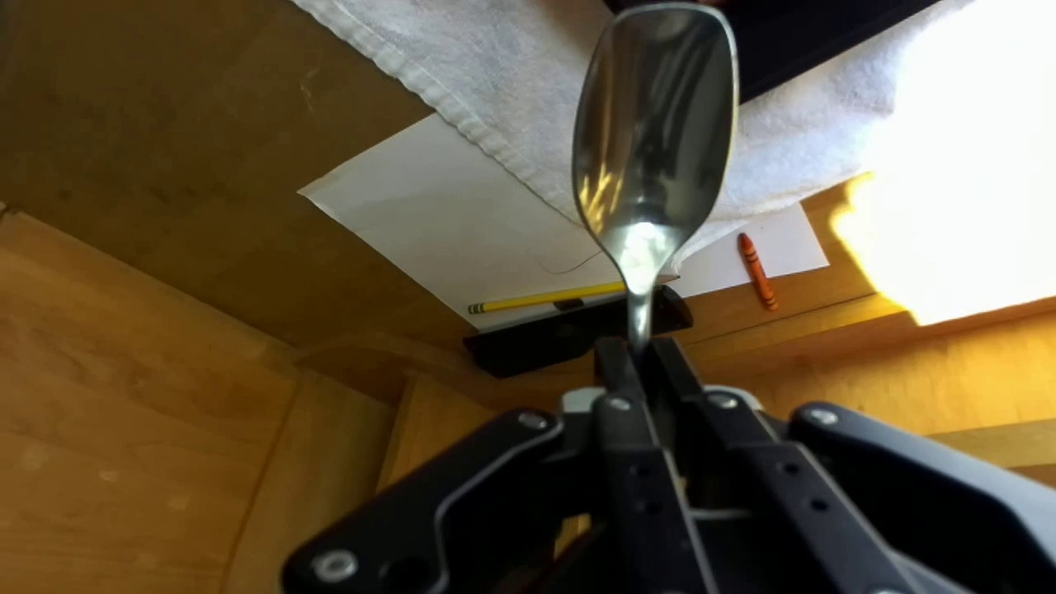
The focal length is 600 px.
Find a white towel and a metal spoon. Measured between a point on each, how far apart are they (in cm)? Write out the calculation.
White towel: pixel (489, 56), depth ≈ 29.9 cm
Metal spoon: pixel (657, 100), depth ≈ 15.4 cm
Offset in the image plane ≈ 8.8 cm
Depth offset = 29.9 − 15.4 = 14.5 cm
Straight-line distance = √(offset in the image plane² + depth offset²) = √(8.8² + 14.5²) = 17.0 cm
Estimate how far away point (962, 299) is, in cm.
42.1
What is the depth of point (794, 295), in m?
0.443
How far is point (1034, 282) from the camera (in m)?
0.397
